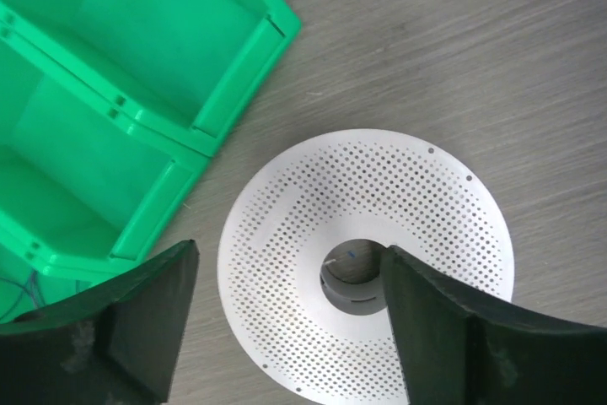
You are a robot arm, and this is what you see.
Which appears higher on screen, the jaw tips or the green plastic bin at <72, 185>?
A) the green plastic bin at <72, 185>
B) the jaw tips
A
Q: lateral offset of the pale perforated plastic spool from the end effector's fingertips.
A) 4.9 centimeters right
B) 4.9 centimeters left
A
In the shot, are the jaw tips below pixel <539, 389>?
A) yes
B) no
B
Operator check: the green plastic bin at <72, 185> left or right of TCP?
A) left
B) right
A
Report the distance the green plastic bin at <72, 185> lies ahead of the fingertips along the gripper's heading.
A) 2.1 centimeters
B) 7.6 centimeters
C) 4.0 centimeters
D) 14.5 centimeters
D
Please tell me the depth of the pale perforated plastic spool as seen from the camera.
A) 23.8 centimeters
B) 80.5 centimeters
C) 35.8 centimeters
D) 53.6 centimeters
A
